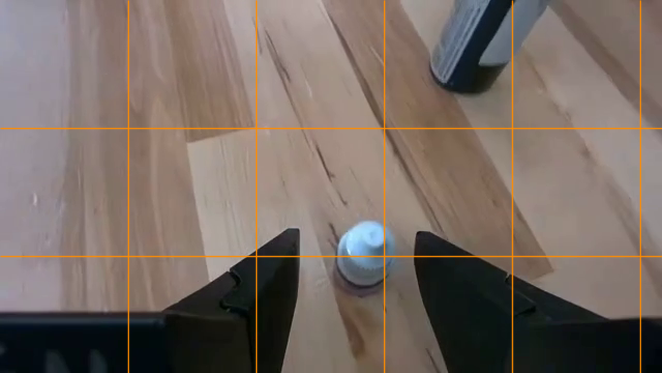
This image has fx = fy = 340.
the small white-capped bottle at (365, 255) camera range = 0.087 meters
